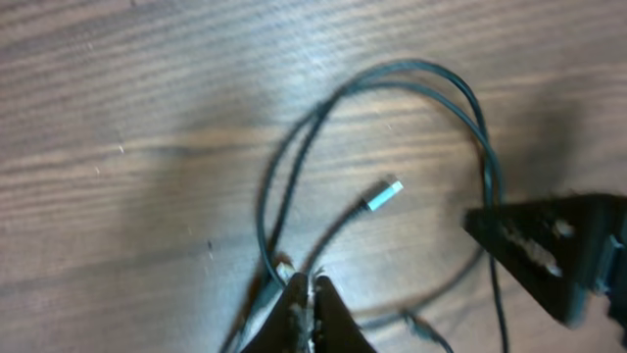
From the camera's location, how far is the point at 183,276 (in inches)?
8.45

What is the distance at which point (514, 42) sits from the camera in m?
0.220

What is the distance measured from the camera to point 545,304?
161mm

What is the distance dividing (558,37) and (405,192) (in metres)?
0.156

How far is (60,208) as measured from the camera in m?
0.191

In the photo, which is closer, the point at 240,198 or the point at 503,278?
the point at 240,198

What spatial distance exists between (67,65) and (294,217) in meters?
0.159

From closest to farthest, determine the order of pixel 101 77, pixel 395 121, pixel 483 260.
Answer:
1. pixel 101 77
2. pixel 395 121
3. pixel 483 260

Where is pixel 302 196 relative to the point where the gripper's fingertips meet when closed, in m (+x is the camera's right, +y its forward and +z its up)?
(-0.007, 0.122, 0.021)

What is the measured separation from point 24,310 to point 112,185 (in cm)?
10.0

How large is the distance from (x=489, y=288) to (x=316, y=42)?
0.239m

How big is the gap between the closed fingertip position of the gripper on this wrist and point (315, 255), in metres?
0.136

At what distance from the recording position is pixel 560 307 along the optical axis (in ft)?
0.504

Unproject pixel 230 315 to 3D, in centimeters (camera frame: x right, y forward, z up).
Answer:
(-6.0, 22.7, -9.9)

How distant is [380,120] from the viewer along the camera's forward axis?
0.706ft

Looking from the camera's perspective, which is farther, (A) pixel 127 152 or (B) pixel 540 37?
(B) pixel 540 37

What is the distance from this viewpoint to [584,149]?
0.251 meters

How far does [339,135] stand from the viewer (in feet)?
0.696

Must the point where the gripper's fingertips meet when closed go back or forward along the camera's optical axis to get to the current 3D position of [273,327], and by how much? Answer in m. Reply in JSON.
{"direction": "back", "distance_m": 0.033}

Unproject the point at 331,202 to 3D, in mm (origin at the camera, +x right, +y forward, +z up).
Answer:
(12, 222, -17)

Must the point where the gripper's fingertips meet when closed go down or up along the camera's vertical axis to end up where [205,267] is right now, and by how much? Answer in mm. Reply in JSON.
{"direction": "down", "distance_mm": 27}

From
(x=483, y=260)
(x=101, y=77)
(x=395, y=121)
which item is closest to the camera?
(x=101, y=77)

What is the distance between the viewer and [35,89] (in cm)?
17.5

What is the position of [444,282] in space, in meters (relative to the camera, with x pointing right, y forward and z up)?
(0.105, 0.255, -0.085)

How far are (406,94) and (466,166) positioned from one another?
2.87 inches

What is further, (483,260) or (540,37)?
(483,260)
